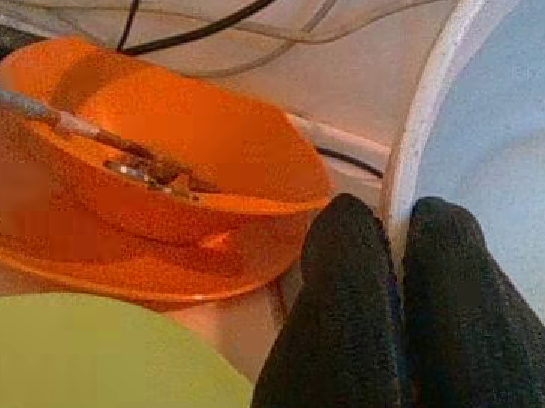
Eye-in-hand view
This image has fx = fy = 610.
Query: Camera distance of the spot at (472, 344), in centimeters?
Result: I'd estimate 6.4 cm.
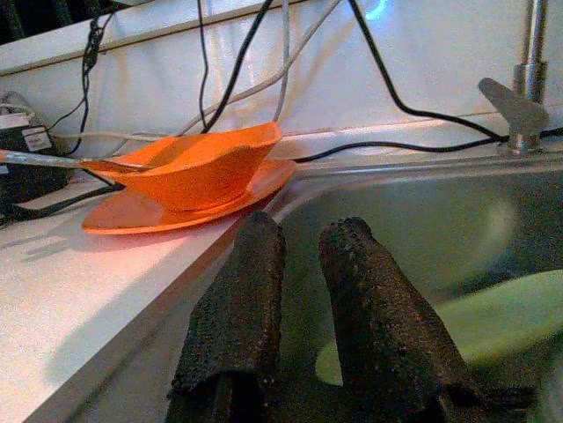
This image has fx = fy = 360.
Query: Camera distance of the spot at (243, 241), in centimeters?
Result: I'd estimate 8.9 cm.
